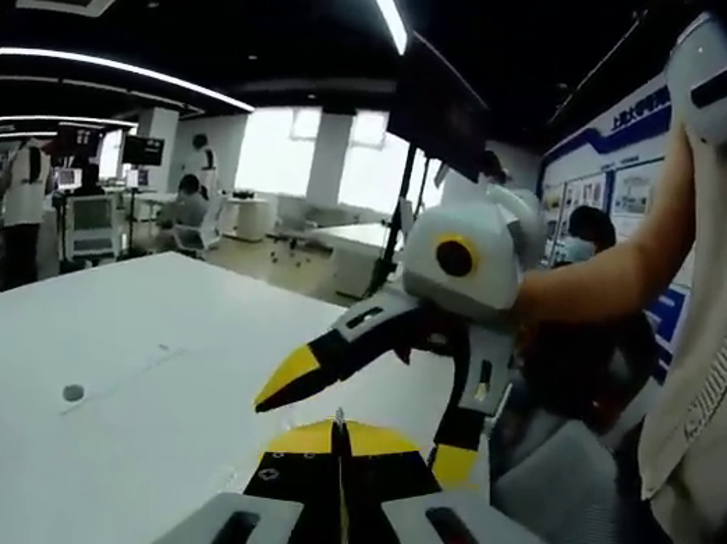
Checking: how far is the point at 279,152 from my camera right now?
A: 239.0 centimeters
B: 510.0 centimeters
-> B
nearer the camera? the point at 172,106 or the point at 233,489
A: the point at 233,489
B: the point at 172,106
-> A
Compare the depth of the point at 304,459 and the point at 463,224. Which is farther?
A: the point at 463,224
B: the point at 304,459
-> A
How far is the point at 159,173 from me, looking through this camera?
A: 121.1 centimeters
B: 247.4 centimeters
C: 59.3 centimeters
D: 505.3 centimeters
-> D
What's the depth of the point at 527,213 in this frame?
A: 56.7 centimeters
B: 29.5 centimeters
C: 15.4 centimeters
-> C
